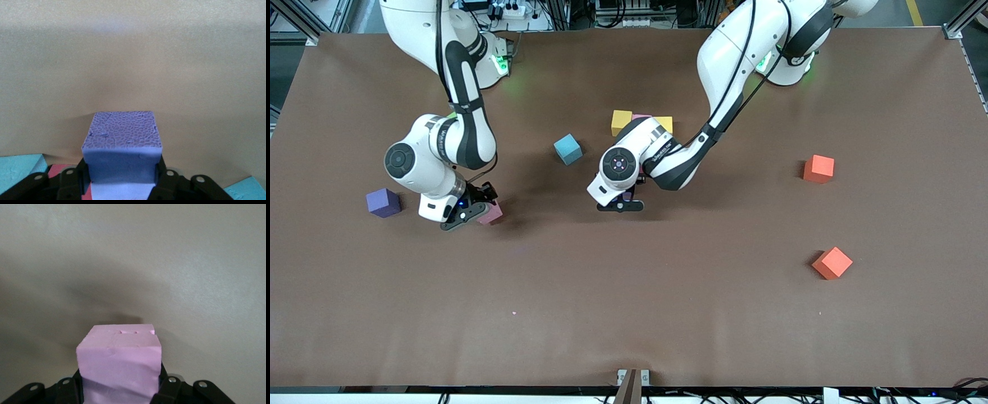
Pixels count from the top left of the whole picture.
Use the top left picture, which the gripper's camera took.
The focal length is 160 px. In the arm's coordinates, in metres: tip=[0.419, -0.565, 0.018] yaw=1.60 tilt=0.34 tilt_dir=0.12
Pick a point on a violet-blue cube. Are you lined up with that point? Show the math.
Violet-blue cube: pixel (122, 146)
Spot straight below the gripper: (124, 162)
Offset right in the image: about 0.000 m
Offset up in the image: about 0.043 m
Image right, in the arm's axes = (cos(yaw), sin(yaw)) = (cos(1.60), sin(1.60)) = (-0.029, 1.000)
Image up, in the arm's axes = (-sin(yaw), cos(yaw)) = (-1.000, -0.029)
Move = offset right * image right + offset up * image up = 0.000 * (-0.029, 1.000) + 0.043 * (-1.000, -0.029) = (-0.043, -0.001) m
New position = tip + move = (0.419, -0.565) + (-0.043, -0.001) = (0.376, -0.566) m
Length of the move = sqrt((-0.043)^2 + (-0.001)^2) = 0.043 m
Lined up (within 0.02 m)? 0.043 >= 0.02, so no
